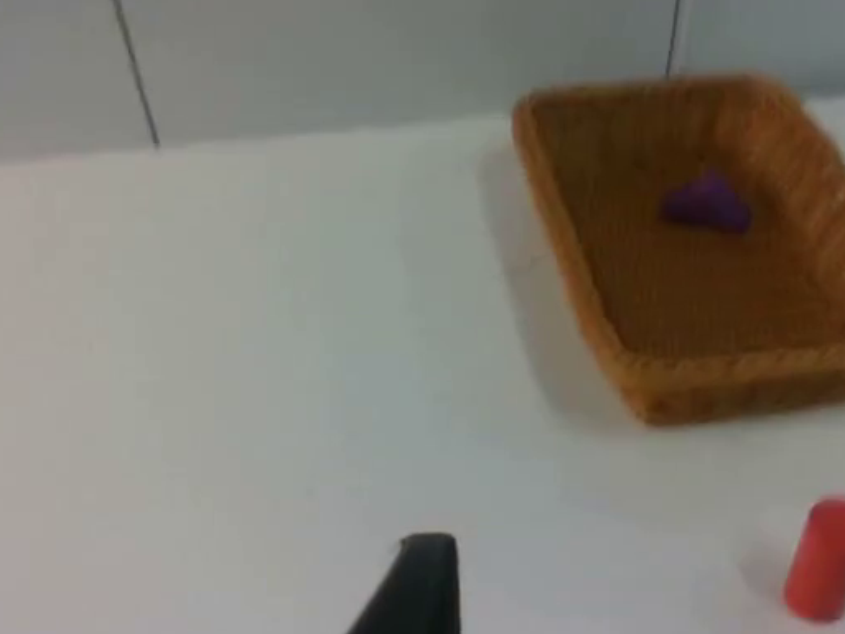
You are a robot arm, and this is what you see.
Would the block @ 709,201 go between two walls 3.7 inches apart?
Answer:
yep
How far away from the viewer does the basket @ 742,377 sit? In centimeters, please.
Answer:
Roughly 51.8 centimeters.
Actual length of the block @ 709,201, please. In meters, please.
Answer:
About 0.054 meters.
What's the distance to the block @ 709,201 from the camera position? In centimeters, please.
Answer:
It's about 68.9 centimeters away.
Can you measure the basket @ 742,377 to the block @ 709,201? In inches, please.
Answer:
It's about 8.0 inches.
